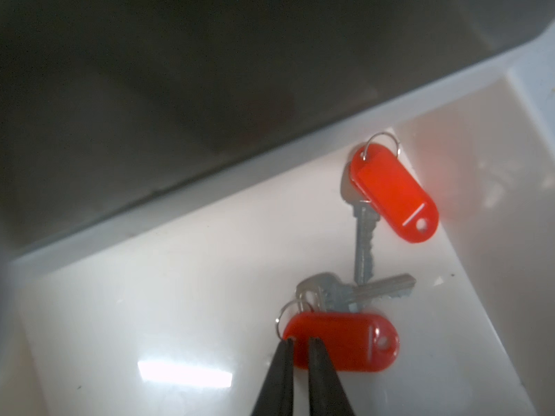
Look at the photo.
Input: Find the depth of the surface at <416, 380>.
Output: 9.5 cm
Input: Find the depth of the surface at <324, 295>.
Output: 10.8 cm
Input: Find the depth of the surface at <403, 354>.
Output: 9.7 cm
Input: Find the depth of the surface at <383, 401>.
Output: 9.3 cm
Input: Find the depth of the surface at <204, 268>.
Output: 11.5 cm
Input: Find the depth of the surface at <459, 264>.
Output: 10.7 cm
